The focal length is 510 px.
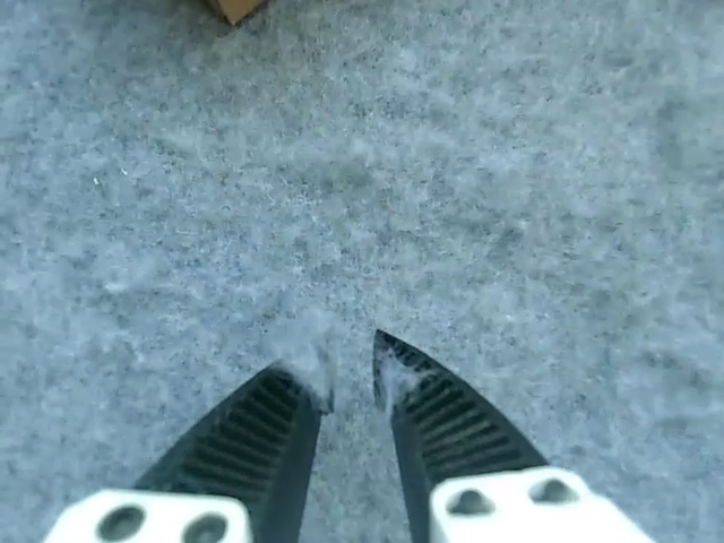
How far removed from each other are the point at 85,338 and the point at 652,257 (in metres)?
0.153

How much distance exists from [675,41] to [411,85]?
71 millimetres

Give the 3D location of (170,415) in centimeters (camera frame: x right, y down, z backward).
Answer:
(-5.2, 3.9, -13.9)

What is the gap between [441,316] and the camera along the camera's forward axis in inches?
5.29

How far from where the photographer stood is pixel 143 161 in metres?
0.146

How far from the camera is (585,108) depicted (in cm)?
13.6

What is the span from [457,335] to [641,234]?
54 mm

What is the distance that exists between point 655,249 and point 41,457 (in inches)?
6.82

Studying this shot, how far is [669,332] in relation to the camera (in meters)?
0.129

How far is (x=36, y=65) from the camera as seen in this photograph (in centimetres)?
15.2

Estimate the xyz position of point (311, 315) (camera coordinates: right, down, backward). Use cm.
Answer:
(-1.3, 1.2, -13.8)

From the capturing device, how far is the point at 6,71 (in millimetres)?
153

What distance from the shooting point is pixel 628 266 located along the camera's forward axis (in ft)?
0.430

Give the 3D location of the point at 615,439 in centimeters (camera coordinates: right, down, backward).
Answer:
(6.3, 4.2, -12.7)

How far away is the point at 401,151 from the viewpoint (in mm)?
140

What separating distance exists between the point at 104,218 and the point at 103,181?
0.036ft

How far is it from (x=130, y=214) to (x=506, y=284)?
0.347ft

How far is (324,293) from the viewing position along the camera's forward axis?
138 millimetres
